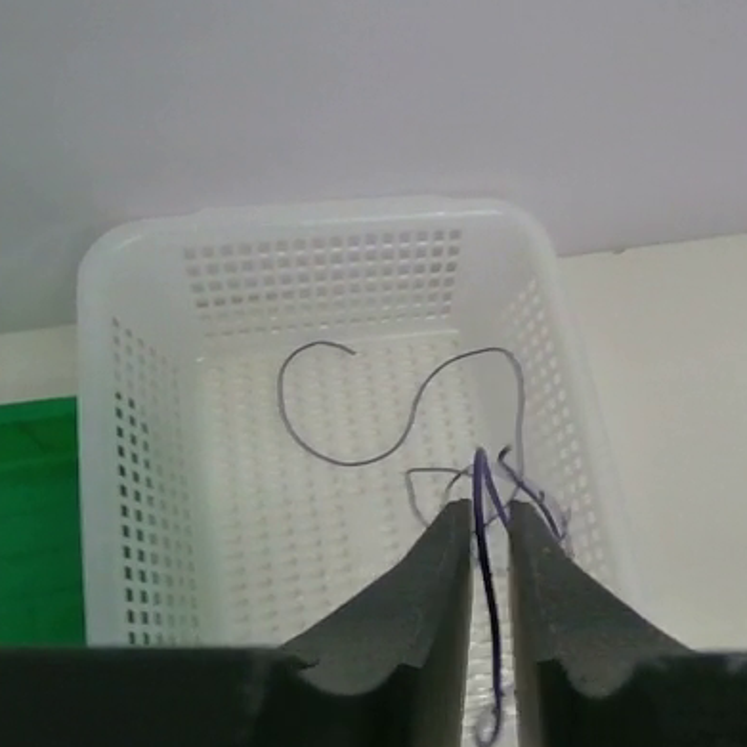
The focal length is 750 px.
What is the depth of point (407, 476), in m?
0.49
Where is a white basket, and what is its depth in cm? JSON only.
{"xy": [226, 535], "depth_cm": 46.5}
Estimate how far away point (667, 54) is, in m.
0.39
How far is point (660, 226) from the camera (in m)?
0.57
